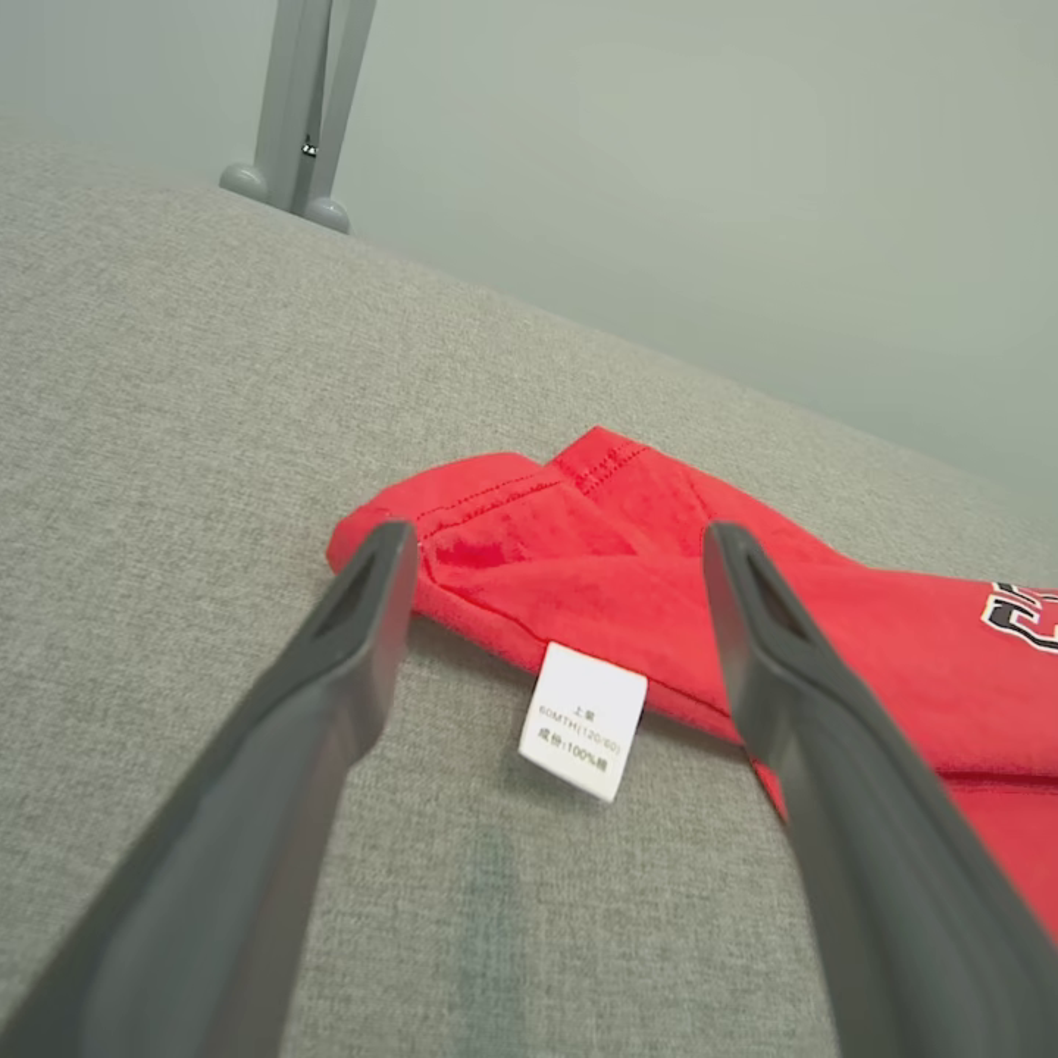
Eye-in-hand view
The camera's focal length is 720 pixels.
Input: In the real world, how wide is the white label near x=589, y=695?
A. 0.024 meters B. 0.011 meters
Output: A. 0.024 meters
